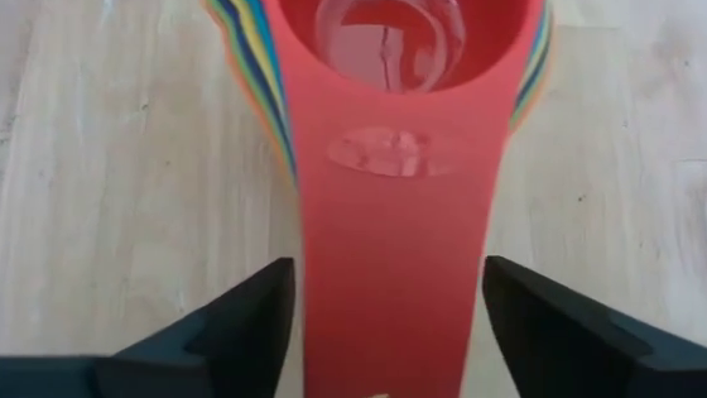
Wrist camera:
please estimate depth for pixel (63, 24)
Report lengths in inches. 5.9 in
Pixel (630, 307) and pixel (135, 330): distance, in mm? 165 mm
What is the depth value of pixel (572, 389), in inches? 2.8 in
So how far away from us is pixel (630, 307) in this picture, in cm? 14.2 cm
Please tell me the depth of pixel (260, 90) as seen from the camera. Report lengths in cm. 8.7 cm
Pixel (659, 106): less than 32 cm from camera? yes
